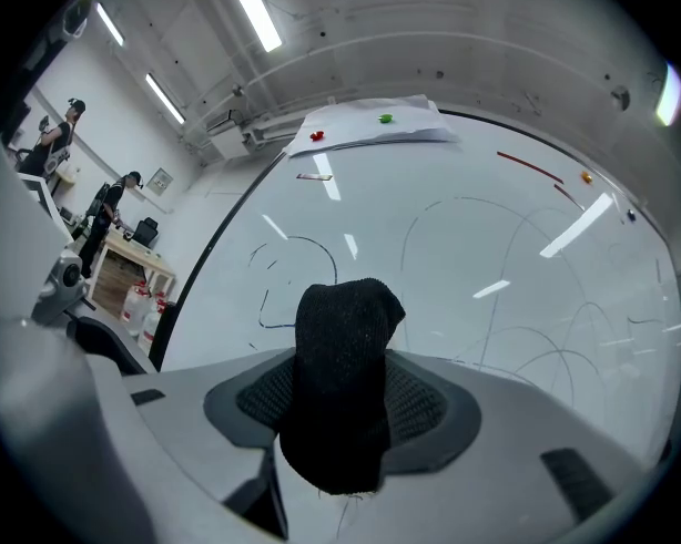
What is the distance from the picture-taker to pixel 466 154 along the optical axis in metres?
0.178

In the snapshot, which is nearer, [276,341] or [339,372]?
[339,372]

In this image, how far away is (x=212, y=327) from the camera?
0.567ft

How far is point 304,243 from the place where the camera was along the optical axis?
0.599 feet

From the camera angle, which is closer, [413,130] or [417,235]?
[417,235]

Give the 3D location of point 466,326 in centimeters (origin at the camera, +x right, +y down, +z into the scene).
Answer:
(9.9, 4.3, 11.0)

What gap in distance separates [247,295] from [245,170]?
3.019 meters

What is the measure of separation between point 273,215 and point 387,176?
0.532 ft

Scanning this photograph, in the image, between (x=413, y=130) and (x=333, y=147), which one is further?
(x=333, y=147)

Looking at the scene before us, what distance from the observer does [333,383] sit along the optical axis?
8.2 cm

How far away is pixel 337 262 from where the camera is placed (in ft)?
0.533

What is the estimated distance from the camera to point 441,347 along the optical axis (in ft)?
0.362

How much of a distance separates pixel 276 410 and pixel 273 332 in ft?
0.293

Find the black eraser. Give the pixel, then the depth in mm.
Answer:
[341,362], 82 mm

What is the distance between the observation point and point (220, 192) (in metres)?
2.209

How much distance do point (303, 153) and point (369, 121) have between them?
0.156 m

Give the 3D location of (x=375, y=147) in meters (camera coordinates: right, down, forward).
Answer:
(0.056, -0.198, 0.226)

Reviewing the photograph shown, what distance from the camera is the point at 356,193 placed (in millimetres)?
193
